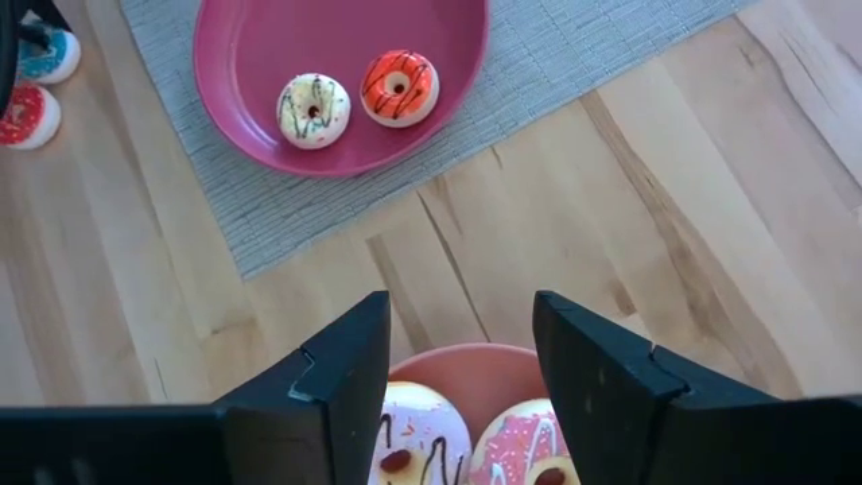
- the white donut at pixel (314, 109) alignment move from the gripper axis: 3 inches left, 1 inch up
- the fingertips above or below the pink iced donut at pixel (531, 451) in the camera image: above
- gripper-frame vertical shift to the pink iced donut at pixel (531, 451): 5 inches down
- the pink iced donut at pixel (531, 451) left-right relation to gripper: right
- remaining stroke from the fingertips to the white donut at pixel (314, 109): 8 inches
